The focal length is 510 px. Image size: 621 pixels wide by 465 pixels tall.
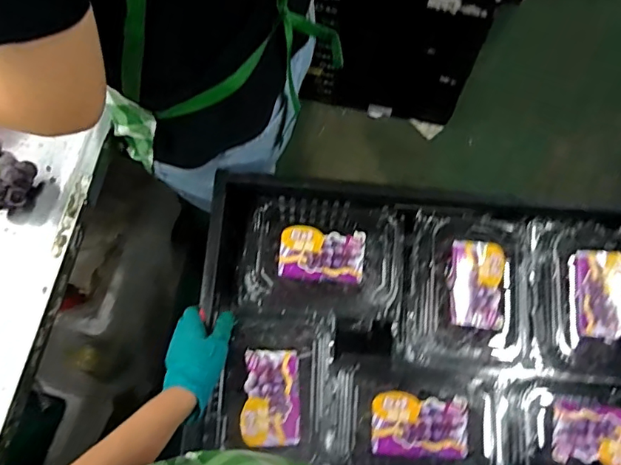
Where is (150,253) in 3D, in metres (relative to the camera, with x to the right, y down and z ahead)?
(-0.351, 0.048, 1.106)

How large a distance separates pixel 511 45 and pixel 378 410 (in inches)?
59.56

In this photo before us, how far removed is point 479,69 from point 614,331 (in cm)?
133.2

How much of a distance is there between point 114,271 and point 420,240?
676 millimetres

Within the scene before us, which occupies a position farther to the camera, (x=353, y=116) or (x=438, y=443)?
(x=353, y=116)

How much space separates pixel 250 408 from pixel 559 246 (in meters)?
0.460

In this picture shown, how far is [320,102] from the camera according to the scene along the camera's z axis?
174.4cm

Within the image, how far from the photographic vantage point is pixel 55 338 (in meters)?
1.011

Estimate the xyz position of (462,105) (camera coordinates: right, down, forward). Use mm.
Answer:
(518, -431, 1789)

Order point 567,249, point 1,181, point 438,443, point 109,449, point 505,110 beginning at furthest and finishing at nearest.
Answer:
point 505,110
point 567,249
point 1,181
point 438,443
point 109,449

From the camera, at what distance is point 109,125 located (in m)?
0.686

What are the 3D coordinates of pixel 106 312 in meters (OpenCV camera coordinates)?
(-0.427, 0.169, 1.043)

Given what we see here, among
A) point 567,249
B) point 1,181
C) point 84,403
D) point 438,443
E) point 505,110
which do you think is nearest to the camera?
point 438,443

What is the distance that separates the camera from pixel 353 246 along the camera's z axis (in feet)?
2.161

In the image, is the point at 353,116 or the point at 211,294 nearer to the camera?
the point at 211,294

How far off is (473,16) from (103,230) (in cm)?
103.8

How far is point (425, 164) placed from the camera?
1.864 m

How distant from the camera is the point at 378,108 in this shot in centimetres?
177.5

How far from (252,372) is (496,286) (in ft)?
1.066

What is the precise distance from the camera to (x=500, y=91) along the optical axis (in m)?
1.750

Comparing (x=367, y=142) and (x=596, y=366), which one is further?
(x=367, y=142)

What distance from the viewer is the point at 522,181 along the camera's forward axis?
1831 millimetres

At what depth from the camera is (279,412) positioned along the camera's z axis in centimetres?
58.7
